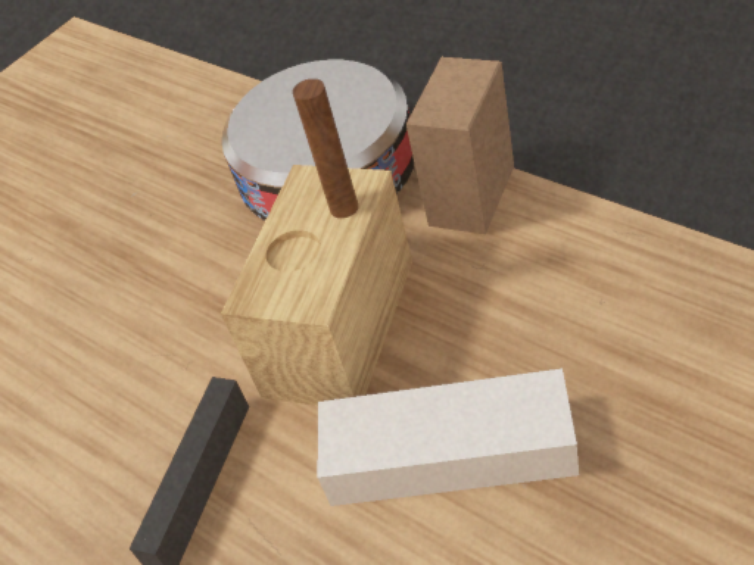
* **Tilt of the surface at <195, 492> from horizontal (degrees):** 90
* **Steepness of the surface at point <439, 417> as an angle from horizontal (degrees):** 0
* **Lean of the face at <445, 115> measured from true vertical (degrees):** 90
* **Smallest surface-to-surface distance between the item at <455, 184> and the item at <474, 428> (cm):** 9
